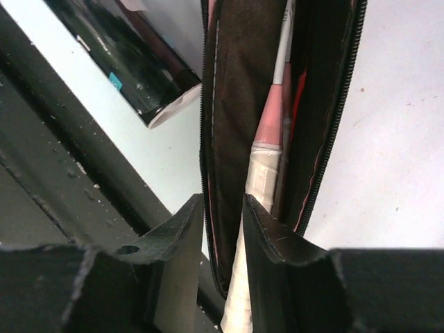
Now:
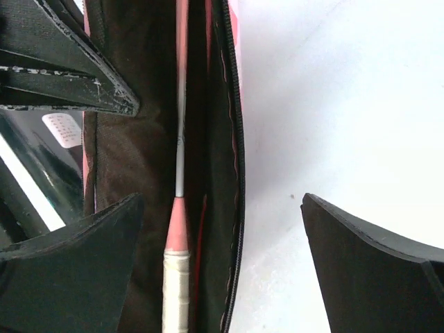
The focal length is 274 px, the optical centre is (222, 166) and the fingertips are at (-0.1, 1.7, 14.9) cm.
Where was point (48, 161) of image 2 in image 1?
[97, 20]
